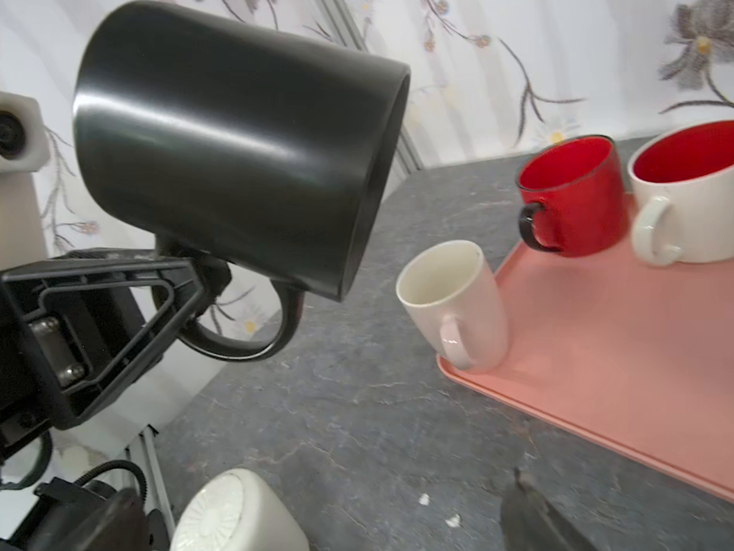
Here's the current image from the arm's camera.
[request] If the black mug at (236, 125) and the white mug at (449, 298) were slid sideways until both sat on one line of sight from the camera, which would block the view of the other, the white mug at (449, 298) or the black mug at (236, 125)?
[A] the white mug
[B] the black mug
[reply] B
[request] Assuming x increases rightward, does the thick white loop handle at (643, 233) have a larger x-coordinate than the image's centre pixel?
[A] yes
[B] no
[reply] A
[request] With focus locked on the thick white loop handle, does the black mug at (236, 125) sit in front of the focus or behind the focus?
[A] in front of the focus
[B] behind the focus
[reply] A
[request] Someone sees this photo directly on a screen. Which half, right or left, should they look at to find the part of the pink tray at (706, 367)?
[A] left
[B] right
[reply] B
[request] Which half of the photo should I crop off to remove the black mug at (236, 125), right or left?
[A] left
[B] right
[reply] A
[request] If a box is put right beside the thick white loop handle on its right-hand side in the picture, is it horizontally closer to the white mug at (449, 298) than the thick white loop handle is?
[A] no
[B] yes
[reply] A
